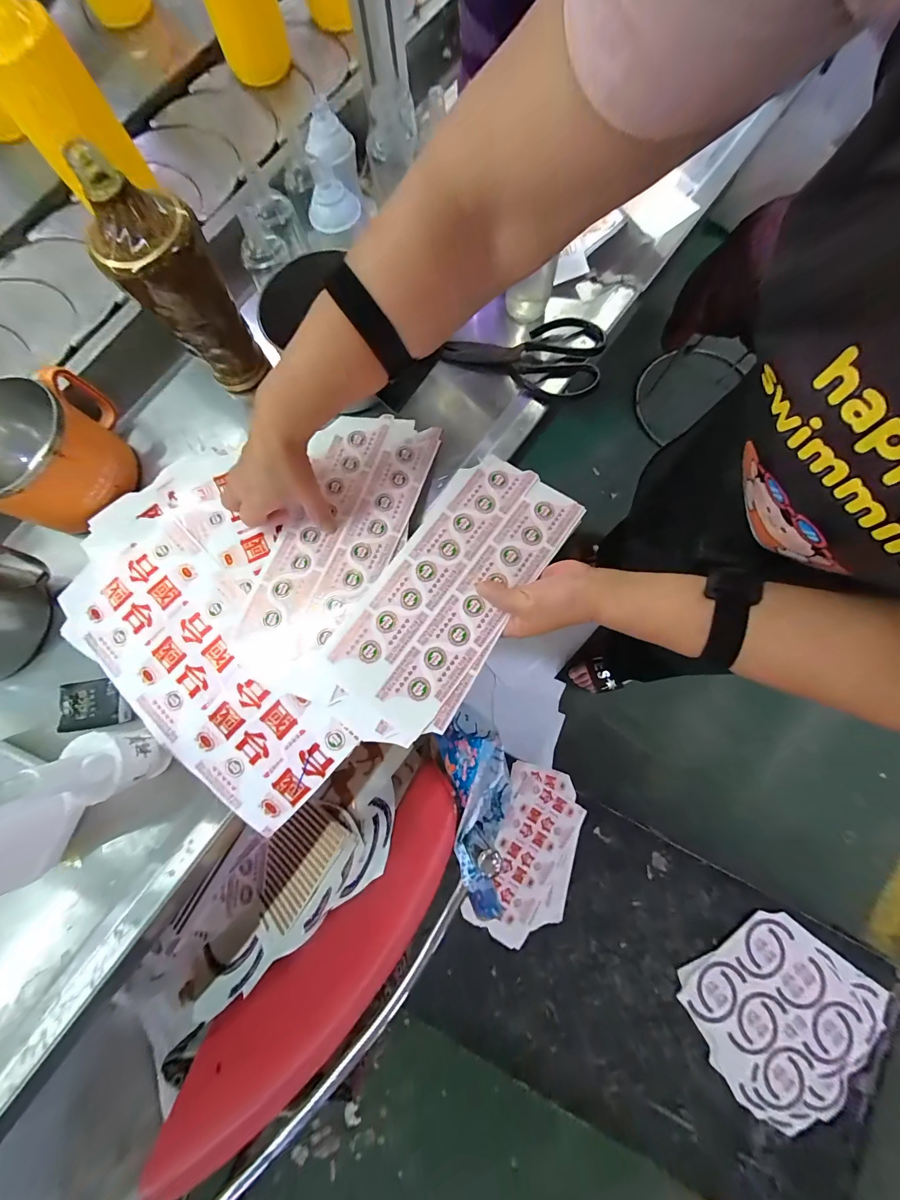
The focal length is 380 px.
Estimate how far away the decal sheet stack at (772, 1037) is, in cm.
81.9
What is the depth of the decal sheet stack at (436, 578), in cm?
38.9
